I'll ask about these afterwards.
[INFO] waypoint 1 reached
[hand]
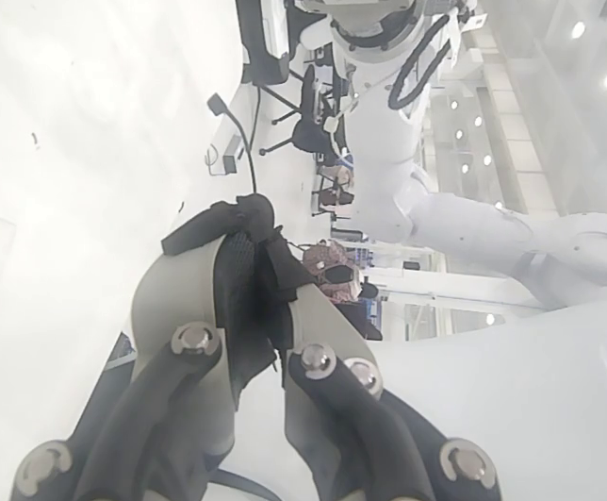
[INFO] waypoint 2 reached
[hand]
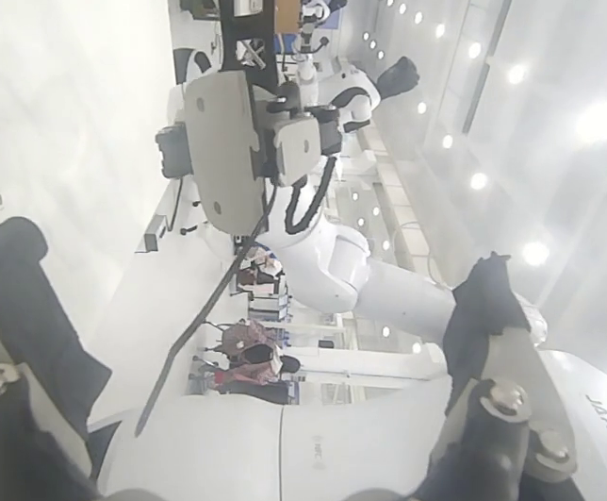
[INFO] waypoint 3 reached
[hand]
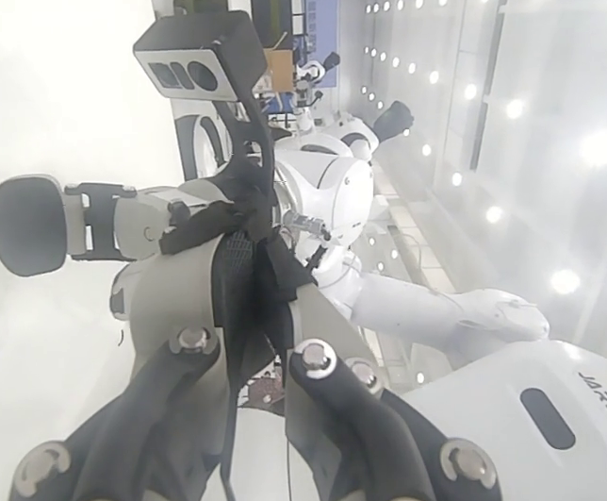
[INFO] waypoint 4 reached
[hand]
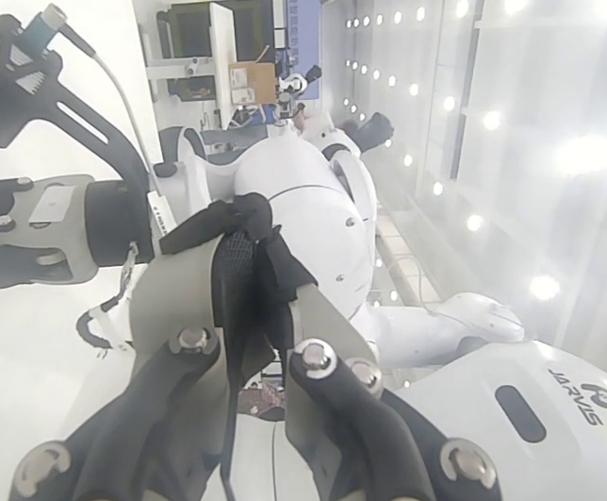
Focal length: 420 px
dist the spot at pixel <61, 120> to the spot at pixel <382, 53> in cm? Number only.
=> 697.9
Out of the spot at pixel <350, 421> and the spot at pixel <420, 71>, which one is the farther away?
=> spot at pixel <420, 71>
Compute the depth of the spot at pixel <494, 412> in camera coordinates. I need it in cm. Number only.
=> 46.7
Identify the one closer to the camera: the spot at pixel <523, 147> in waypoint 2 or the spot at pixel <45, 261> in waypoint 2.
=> spot at pixel <45, 261> in waypoint 2
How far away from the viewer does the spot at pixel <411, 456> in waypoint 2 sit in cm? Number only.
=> 44.6
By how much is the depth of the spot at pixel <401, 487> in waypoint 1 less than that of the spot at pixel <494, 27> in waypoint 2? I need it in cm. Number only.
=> 539.0
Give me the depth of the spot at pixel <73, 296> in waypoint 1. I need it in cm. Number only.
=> 34.1
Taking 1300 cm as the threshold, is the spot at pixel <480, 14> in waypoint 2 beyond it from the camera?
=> No
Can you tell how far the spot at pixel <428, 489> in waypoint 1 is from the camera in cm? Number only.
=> 6.8
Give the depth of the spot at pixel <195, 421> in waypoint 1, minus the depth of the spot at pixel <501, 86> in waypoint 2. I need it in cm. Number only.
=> -528.3
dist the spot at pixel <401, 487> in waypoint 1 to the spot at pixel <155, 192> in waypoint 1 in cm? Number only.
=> 45.3
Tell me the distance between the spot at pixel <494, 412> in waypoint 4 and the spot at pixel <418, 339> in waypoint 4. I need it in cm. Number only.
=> 16.5
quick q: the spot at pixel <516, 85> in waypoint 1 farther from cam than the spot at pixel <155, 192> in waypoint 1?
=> Yes
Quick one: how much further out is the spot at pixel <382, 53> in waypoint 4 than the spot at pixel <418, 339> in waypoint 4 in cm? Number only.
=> 579.7
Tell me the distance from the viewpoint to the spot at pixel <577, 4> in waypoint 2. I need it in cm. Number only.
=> 450.0
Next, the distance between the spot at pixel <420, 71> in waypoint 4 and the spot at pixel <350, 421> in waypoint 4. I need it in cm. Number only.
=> 708.7
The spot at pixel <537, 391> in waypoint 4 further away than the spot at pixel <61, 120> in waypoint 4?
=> Yes
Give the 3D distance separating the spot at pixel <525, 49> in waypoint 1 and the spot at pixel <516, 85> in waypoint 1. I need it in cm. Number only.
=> 45.0
